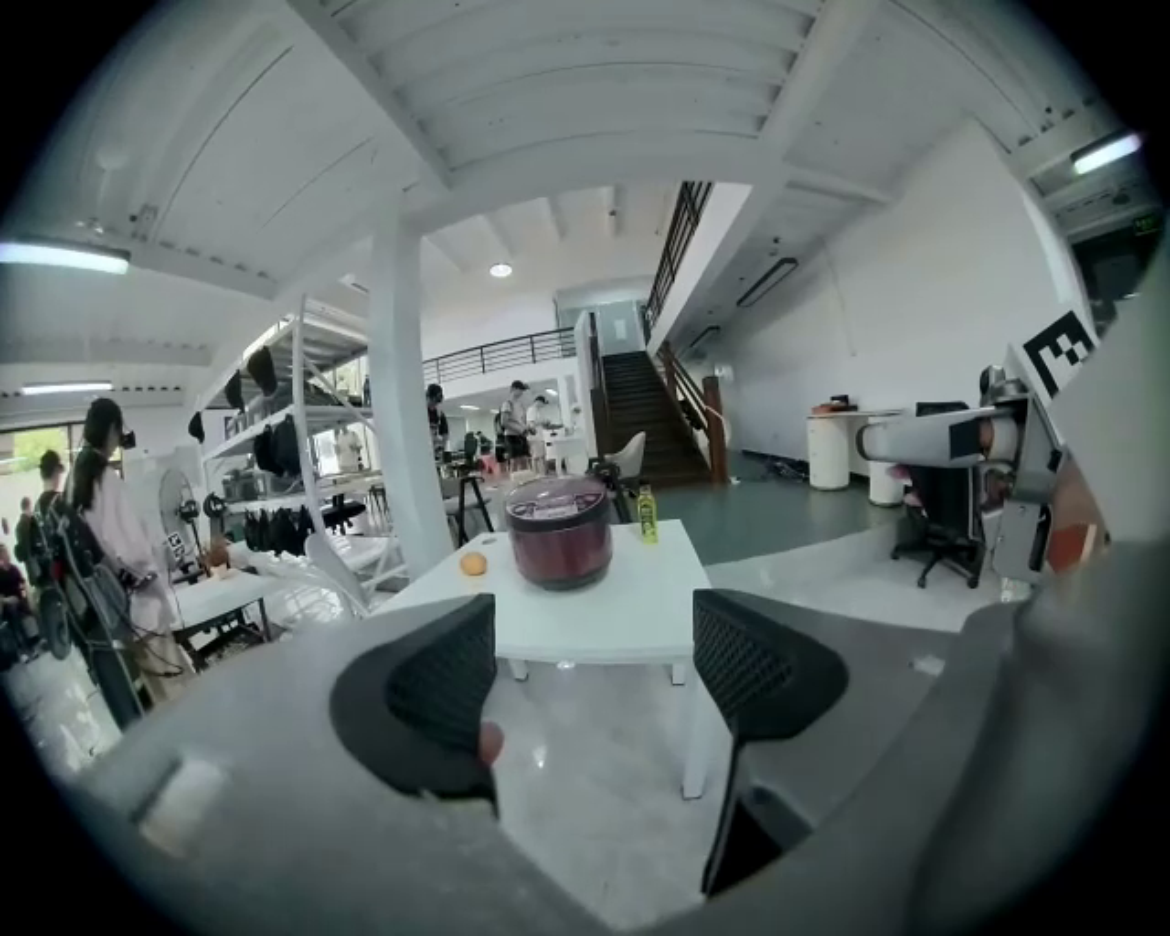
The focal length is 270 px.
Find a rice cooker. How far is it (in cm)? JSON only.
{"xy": [558, 531], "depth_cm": 52.6}
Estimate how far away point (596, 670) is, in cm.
114.0
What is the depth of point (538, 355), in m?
6.65
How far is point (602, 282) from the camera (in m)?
6.34
